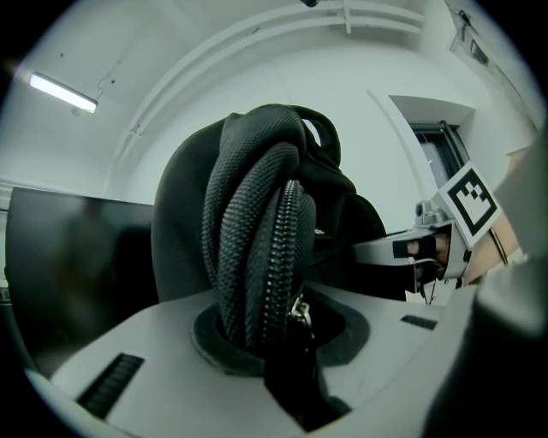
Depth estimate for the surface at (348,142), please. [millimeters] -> approximately 544mm
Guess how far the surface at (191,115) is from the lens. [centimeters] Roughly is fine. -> approximately 108cm
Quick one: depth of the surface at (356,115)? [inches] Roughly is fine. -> approximately 21in
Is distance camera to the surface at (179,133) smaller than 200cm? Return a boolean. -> true
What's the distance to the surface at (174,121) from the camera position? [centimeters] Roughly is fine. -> approximately 126cm
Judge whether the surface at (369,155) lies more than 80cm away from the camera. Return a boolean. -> false
